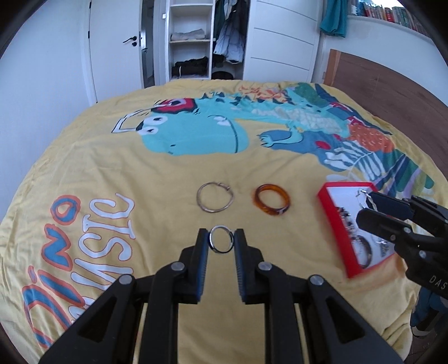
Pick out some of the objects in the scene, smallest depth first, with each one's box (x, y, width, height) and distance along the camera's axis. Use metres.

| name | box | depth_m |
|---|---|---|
| red and white box | [318, 182, 76, 96] | 0.250 |
| amber bracelet | [254, 184, 36, 32] | 0.314 |

